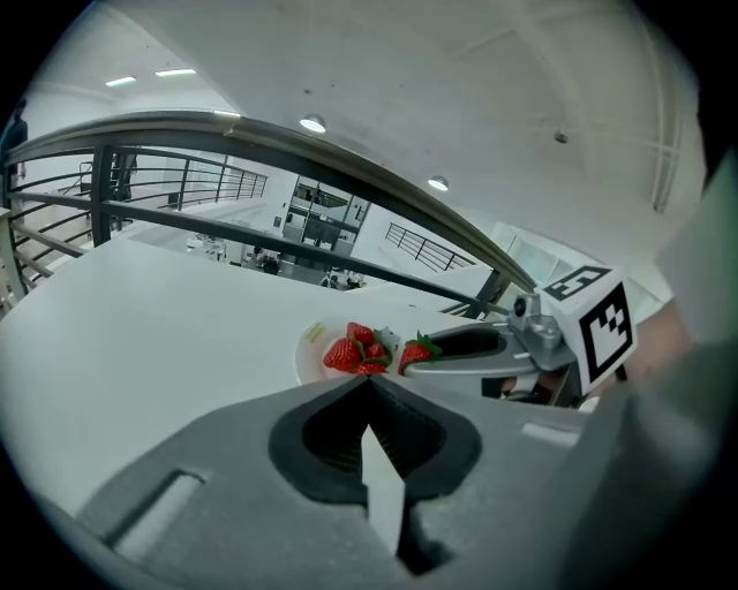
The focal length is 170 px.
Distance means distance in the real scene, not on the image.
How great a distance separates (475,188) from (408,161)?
232.4cm

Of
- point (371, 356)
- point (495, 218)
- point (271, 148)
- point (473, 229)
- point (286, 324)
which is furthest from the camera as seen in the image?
point (495, 218)

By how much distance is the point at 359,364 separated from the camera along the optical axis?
16.7 centimetres

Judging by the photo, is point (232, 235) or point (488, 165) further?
point (488, 165)

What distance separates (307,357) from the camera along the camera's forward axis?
0.185 meters

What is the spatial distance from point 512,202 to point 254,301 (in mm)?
5263

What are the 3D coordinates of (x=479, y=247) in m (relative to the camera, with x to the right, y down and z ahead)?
(0.384, -0.160, 0.539)

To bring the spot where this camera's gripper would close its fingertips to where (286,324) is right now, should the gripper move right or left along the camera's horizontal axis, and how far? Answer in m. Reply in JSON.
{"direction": "left", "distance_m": 0.119}

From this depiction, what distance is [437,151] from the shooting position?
149.70 inches

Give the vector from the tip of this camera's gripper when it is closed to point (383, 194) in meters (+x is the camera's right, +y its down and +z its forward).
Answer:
(0.026, -0.287, 0.269)

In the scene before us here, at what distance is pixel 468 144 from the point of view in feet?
9.925

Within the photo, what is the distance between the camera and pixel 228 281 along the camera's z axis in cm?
23.0

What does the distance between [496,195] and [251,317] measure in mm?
5499

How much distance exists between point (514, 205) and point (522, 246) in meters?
2.096

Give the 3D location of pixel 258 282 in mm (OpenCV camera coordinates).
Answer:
(-184, -17, 263)

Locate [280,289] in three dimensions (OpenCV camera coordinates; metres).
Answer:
(-0.149, -0.005, 0.276)

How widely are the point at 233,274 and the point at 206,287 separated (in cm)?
5.6

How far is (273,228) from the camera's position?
7.179 metres

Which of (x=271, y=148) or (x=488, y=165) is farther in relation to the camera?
(x=488, y=165)

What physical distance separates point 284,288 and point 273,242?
0.182 meters

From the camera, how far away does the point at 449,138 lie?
317.8 cm

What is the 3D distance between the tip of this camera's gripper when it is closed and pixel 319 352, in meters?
0.109

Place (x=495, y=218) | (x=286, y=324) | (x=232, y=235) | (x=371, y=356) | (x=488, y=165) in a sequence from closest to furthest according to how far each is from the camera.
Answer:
1. (x=371, y=356)
2. (x=286, y=324)
3. (x=232, y=235)
4. (x=488, y=165)
5. (x=495, y=218)

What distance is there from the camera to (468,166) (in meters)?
3.685

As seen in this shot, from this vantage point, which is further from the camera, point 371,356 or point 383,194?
point 383,194

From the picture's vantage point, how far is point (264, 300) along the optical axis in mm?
238
